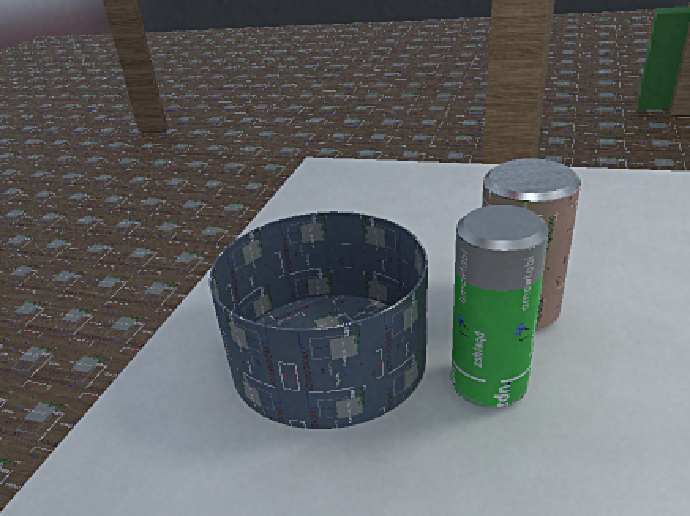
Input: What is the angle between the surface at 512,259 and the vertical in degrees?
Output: 0
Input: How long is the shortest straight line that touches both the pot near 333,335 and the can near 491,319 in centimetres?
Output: 2
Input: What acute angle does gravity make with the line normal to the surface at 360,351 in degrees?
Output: 90
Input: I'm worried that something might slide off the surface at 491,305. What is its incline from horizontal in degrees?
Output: 90
